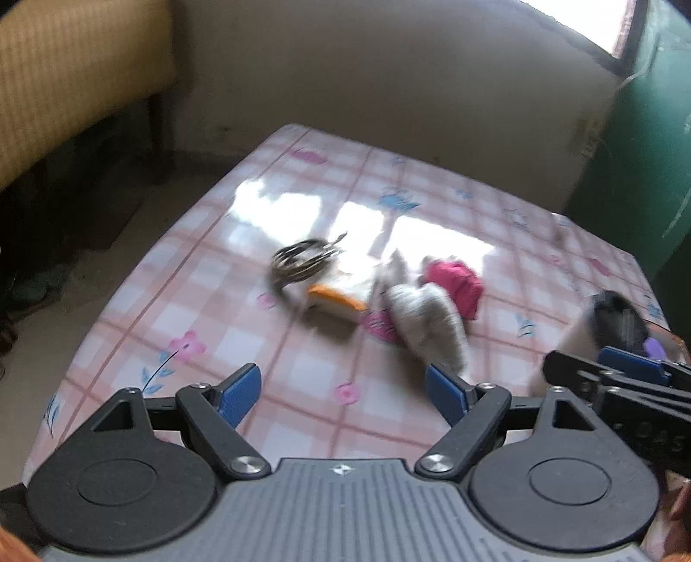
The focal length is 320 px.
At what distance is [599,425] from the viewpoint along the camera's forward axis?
0.205ft

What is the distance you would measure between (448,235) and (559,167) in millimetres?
944

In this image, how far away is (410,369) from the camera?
10.26 inches

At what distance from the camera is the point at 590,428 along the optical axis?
0.064 m

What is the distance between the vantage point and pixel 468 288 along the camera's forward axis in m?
0.290

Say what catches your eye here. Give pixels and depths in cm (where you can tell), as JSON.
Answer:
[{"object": "metal key ring", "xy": [300, 260]}, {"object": "rolled white sock", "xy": [426, 324], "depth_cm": 25.1}, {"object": "bunched pink cloth", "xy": [456, 283], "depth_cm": 29.5}]

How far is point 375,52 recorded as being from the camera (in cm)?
76.4

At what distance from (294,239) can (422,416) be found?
215 millimetres

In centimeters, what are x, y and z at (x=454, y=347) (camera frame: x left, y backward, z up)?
(-8.8, -25.0, -4.3)

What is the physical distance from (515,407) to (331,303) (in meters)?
0.195

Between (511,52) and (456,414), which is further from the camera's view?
(511,52)

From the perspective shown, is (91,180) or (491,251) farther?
(91,180)

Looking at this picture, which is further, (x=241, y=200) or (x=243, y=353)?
(x=241, y=200)

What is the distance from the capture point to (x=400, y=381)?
9.92 inches

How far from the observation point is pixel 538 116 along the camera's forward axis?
2.706 feet

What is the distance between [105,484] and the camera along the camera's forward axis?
4.3 cm

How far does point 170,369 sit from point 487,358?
0.274 meters

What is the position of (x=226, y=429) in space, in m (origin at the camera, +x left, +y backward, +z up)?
(0.031, -0.073, -0.034)
